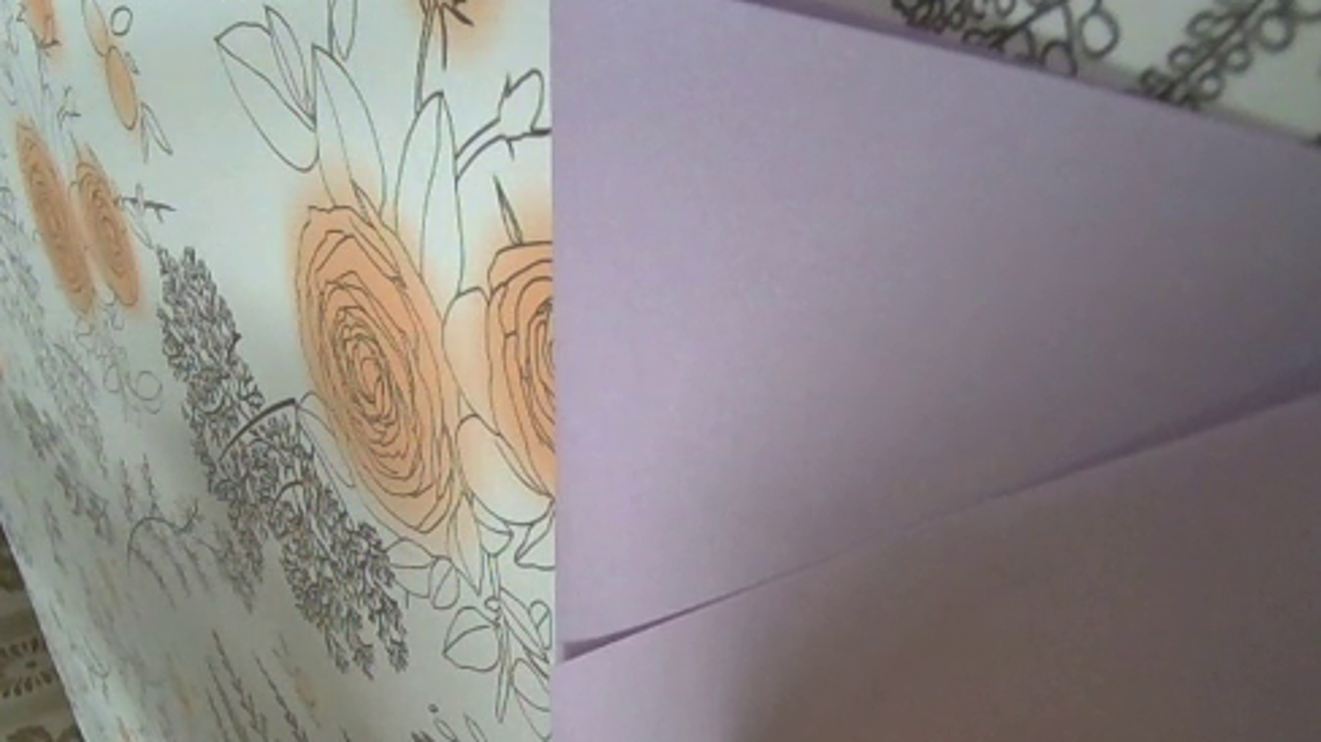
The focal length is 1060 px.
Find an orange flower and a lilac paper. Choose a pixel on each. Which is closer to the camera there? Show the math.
Orange flower: at (366, 318), depth ≈ 11.9 cm
Lilac paper: at (1216, 710), depth ≈ 5.5 cm
Comparison: 5.5 < 11.9
Closer to the camera: lilac paper
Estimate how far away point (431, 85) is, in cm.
9.3
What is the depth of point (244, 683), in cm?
22.7
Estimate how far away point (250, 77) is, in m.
0.12
